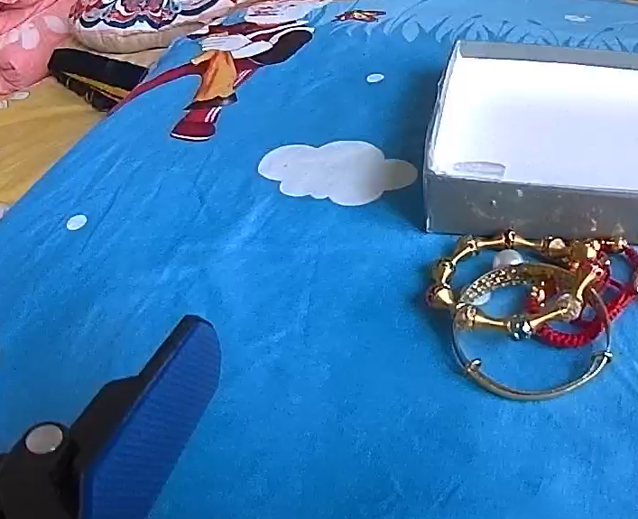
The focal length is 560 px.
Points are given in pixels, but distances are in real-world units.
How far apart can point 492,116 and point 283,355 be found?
20.5cm

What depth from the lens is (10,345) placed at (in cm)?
23.3

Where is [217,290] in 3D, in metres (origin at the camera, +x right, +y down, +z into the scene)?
(-0.046, 0.014, 0.249)

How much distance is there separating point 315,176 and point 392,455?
0.170 meters

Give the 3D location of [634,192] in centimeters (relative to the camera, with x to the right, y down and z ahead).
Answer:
(13.5, -2.6, 21.2)

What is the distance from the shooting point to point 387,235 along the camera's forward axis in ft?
0.860

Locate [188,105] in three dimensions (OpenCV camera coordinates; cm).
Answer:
(-10.0, -10.9, 39.4)

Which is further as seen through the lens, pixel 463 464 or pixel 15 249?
pixel 15 249

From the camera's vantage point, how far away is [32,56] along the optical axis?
91.9 cm

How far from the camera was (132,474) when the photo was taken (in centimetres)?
8.2

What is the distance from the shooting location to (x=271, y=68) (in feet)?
1.395

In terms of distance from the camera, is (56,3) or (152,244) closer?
(152,244)

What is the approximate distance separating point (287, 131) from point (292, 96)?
0.050 metres

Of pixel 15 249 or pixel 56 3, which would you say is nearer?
pixel 15 249

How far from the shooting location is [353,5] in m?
0.512

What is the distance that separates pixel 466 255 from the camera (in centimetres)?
24.0

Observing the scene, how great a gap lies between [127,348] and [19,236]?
0.126 meters

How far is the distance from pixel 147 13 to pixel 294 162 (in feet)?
1.777

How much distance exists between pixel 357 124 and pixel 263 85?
3.89 inches

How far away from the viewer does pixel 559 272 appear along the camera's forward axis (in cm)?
21.0

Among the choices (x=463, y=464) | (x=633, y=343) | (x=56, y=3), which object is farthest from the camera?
(x=56, y=3)

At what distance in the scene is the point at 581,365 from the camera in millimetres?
191

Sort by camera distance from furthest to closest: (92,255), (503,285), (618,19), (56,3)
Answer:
(56,3), (618,19), (92,255), (503,285)
